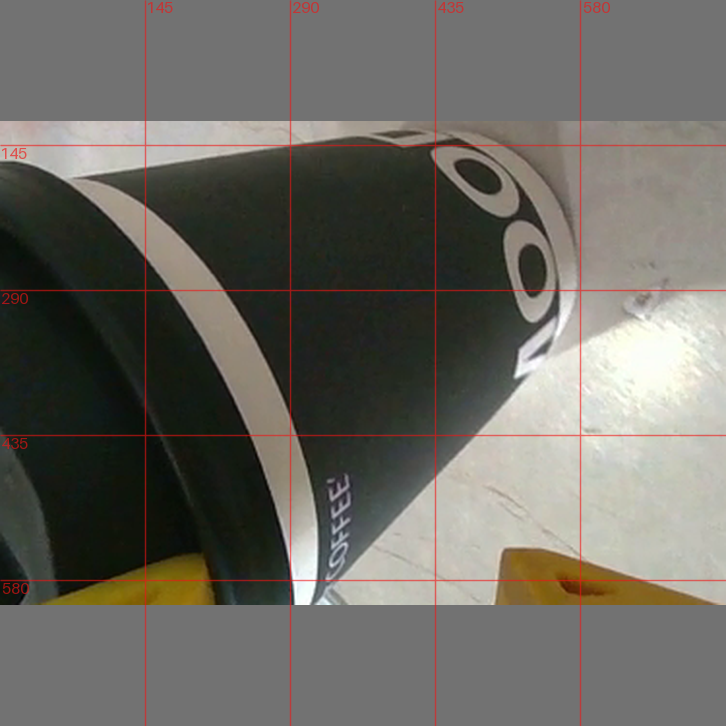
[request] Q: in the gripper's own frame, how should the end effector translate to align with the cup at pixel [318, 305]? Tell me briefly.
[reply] Jog 0.5cm left and 2.9cm up.
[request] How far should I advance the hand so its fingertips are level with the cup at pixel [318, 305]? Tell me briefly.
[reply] 2.2cm from the fingertips.
